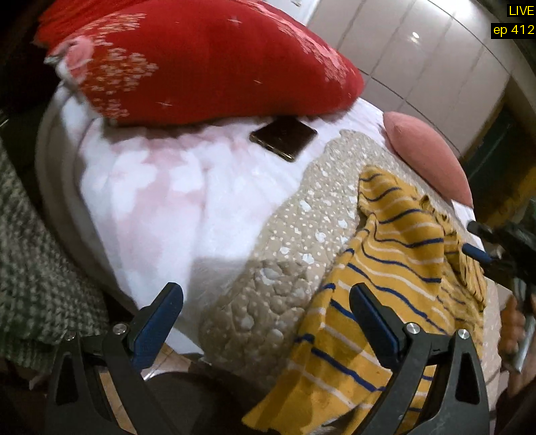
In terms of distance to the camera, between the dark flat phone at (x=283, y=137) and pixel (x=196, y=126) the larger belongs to the dark flat phone at (x=283, y=137).
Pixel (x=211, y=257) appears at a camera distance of 6 inches.
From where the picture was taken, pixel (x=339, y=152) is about 13 inches away.
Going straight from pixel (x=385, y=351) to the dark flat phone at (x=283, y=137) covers 12 inches.
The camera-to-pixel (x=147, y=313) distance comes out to 3 inches.
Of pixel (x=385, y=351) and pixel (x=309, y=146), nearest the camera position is pixel (x=385, y=351).
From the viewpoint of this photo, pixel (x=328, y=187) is 10 inches away.
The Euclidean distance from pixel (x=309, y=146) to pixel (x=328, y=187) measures 4 inches.
